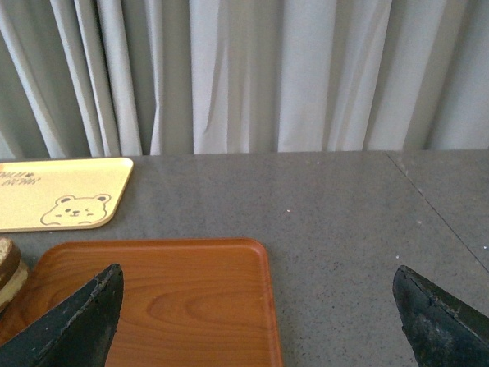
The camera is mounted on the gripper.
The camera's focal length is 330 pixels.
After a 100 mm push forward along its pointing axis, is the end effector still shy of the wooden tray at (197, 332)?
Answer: yes
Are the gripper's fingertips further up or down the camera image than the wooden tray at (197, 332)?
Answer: up
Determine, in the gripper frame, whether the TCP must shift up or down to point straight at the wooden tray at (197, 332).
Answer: down
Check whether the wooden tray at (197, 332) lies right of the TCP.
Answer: no
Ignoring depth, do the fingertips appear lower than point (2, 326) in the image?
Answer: no
